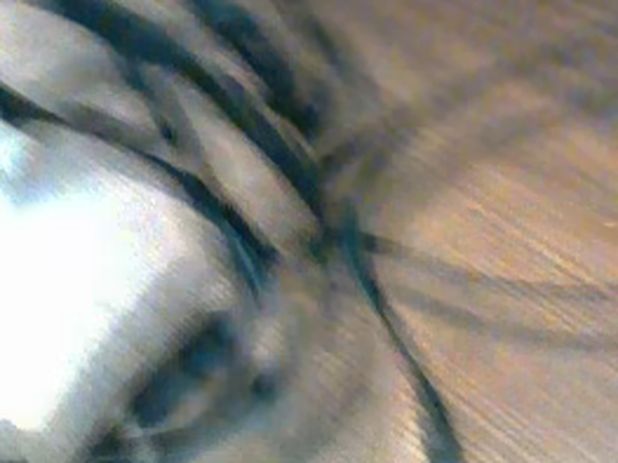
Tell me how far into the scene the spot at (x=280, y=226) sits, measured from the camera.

211 mm.

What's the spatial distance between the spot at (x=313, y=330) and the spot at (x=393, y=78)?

69 mm.

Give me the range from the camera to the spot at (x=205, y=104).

217 mm.

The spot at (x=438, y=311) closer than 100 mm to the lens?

No.

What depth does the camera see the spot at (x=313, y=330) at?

209 mm.

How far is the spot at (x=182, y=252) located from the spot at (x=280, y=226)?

31 mm.

